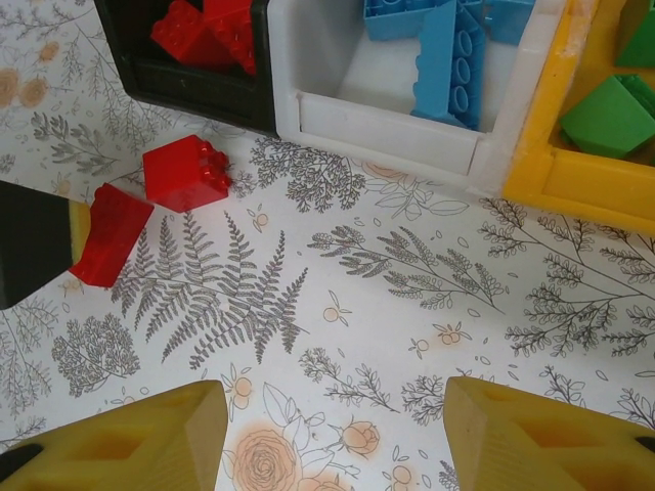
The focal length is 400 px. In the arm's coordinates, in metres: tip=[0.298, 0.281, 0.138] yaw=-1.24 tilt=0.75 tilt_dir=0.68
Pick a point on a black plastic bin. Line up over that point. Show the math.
Black plastic bin: at (185, 87)
Going straight down, the gripper lands at: (405, 369)
Offset right in the image: about -0.114 m
Offset up in the image: about 0.165 m
Image right, in the arm's axes = (cos(yaw), sin(yaw)) = (cos(-1.24), sin(-1.24)) = (0.325, -0.946)
Image up, in the arm's axes = (-sin(yaw), cos(yaw)) = (0.946, 0.325)
Move = offset right * image right + offset up * image up = -0.114 * (0.325, -0.946) + 0.165 * (0.946, 0.325) = (0.119, 0.161) m
Target = tip + move = (0.298, 0.281) + (0.119, 0.161) = (0.417, 0.442) m
Distance to move = sqrt(0.119^2 + 0.161^2) = 0.200 m
Lined up already (within 0.02 m)? 0.200 >= 0.02, so no
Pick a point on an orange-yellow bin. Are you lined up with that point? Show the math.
Orange-yellow bin: at (582, 184)
Going straight down, the gripper lands at: (405, 369)
Offset right in the image: about 0.083 m
Offset up in the image: about 0.074 m
Image right, in the arm's axes = (cos(yaw), sin(yaw)) = (cos(-1.24), sin(-1.24)) = (0.325, -0.946)
Image up, in the arm's axes = (-sin(yaw), cos(yaw)) = (0.946, 0.325)
Move = offset right * image right + offset up * image up = 0.083 * (0.325, -0.946) + 0.074 * (0.946, 0.325) = (0.097, -0.054) m
Target = tip + move = (0.298, 0.281) + (0.097, -0.054) = (0.395, 0.227) m
Distance to move = sqrt(0.097^2 + (-0.054)^2) = 0.111 m
Lined up (within 0.02 m)? 0.111 >= 0.02, so no
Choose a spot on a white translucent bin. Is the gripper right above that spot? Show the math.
White translucent bin: at (389, 127)
Going straight down, the gripper lands at: (405, 369)
Offset right in the image: about 0.006 m (measured parallel to the ground, though from here the point appears left of the landing spot)
Offset up in the image: about 0.113 m
Image right, in the arm's axes = (cos(yaw), sin(yaw)) = (cos(-1.24), sin(-1.24)) = (0.325, -0.946)
Image up, in the arm's axes = (-sin(yaw), cos(yaw)) = (0.946, 0.325)
Move = offset right * image right + offset up * image up = 0.006 * (0.325, -0.946) + 0.113 * (0.946, 0.325) = (0.109, 0.031) m
Target = tip + move = (0.298, 0.281) + (0.109, 0.031) = (0.407, 0.312) m
Distance to move = sqrt(0.109^2 + 0.031^2) = 0.113 m
Lined up (within 0.02 m)? 0.113 >= 0.02, so no
